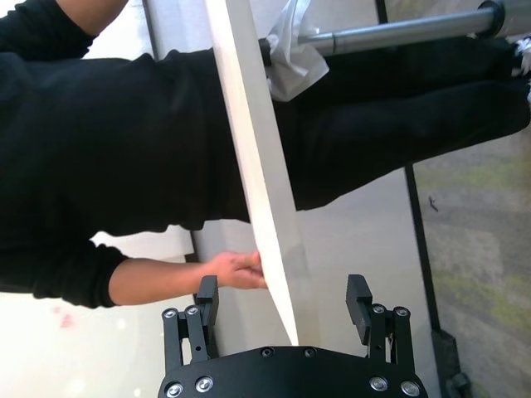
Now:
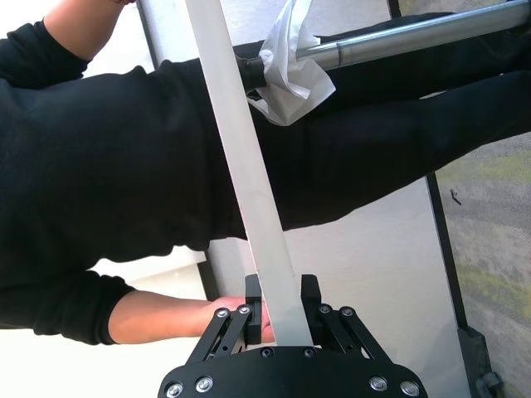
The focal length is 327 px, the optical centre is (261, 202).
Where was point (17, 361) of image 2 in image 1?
out of view
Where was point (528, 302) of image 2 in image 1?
[494, 302]
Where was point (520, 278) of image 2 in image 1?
[489, 280]
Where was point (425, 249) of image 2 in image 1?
[403, 254]
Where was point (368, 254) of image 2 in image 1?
[350, 255]
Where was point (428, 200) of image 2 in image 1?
[408, 206]
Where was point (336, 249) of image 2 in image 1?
[320, 248]
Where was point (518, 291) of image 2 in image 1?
[487, 292]
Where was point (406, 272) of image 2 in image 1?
[385, 274]
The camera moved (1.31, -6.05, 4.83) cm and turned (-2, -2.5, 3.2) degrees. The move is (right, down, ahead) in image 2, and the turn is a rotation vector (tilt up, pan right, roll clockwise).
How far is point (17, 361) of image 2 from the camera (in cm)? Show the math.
In image 1: out of view, so can't triangulate
Depth by eye ≈ 124.9 cm
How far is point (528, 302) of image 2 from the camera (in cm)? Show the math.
In image 1: (494, 302)
Lens distortion: small
Without the rotation = (494, 302) rotated by (2, 2.5, -3.2) degrees = (519, 279)
Parallax in y = 279 - 302 = -23 px
Pixels from centre = 279 - 202 = 77 px
Depth = (focal length × move down - pixels from centre × move ahead) / parallax = (327 × (-6.05) - 77 × 4.83) / (-23) = (-1978.35 - 371.91) / (-23) = -2350.26 / (-23) = 102.2 cm
